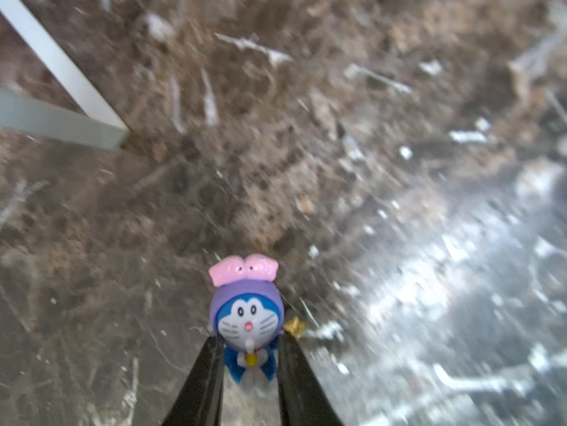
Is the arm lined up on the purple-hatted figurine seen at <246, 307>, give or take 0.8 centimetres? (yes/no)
No.
